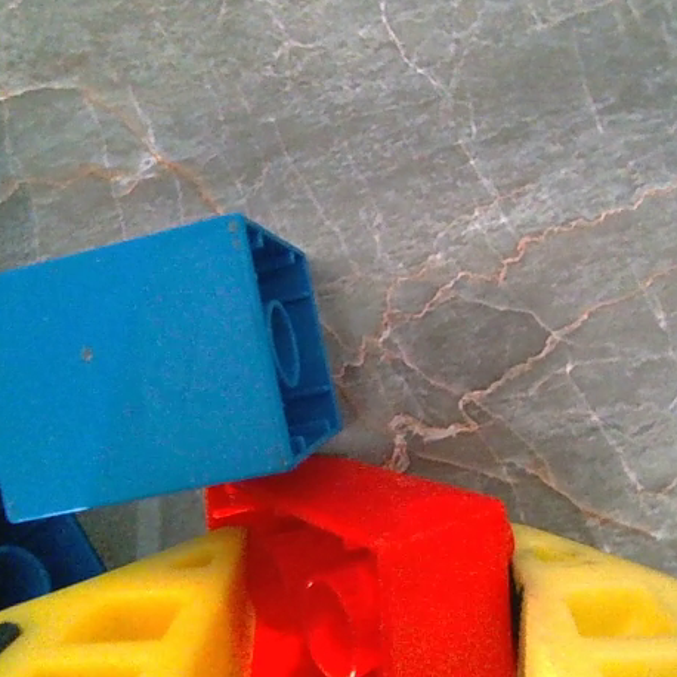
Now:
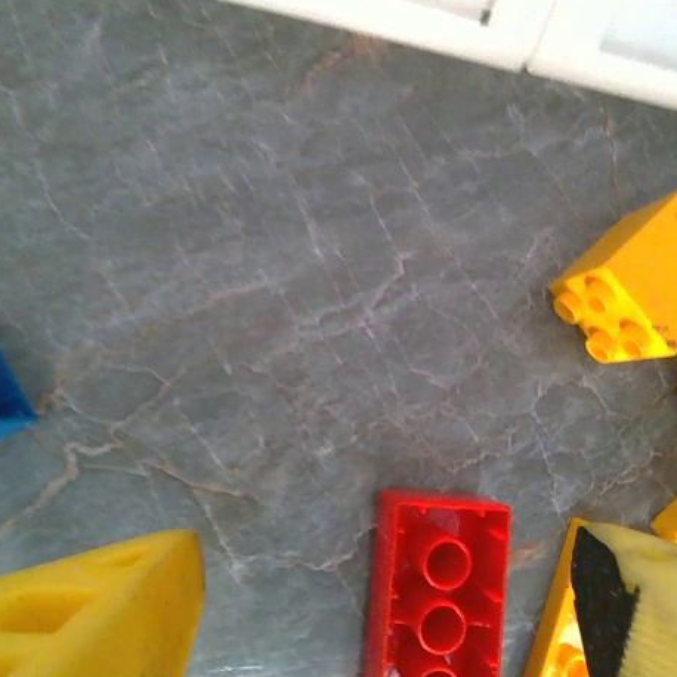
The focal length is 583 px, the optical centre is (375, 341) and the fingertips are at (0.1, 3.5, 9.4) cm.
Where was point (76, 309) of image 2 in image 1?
[418, 203]
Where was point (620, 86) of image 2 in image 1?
out of view
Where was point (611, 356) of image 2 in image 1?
out of view
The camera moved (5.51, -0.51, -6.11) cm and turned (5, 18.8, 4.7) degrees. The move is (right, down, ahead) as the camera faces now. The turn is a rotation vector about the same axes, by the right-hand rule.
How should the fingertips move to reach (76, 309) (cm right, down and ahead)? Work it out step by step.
Same point in image 1: (418, 203)
Lens distortion: small
Corrected for the turn = (418, 203) rotated by (-5, -18.8, -4.7) degrees = (215, 257)
Disparity in x = 215 - 76 = 139 px
Pixels from centre = 215 - 375 = -160 px
Depth = (focal length × move right - pixels from centre × move ahead) / disparity = (583 × 5.51 - (-160) × (-6.11)) / 139 = (3212.33 - 977.6) / 139 = 2234.73 / 139 = 16.1 cm
Right of the camera = (x - centre x) × depth / focal length = (76 - 375) × 16.1 / 583 = -8.3 cm
Down from the camera = (y - centre y) × depth / focal length = (309 - 341) × 16.1 / 583 = -0.9 cm
From the fingertips = (right, down, depth) - fingertips = (-8.3, -0.9, 16.1) - (0.1, 3.5, 9.4) = (-8.4, -4.4, 6.7) cm
Would closing now pinch that exact spot? no
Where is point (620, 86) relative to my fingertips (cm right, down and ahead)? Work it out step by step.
Same point in image 1: out of view, so can't triangulate
Depth by eye ≈ 16.5 cm
Right of the camera = (x - centre x) × depth / focal length = (620 - 375) × 16.5 / 583 = 6.9 cm
Down from the camera = (y - centre y) × depth / focal length = (86 - 341) × 16.5 / 583 = -7.2 cm
From the fingertips = (right, down, depth) - fingertips = (6.9, -7.2, 16.5) - (0.1, 3.5, 9.4) = (6.8, -10.7, 7.1) cm
Would closing now pinch that exact spot? no
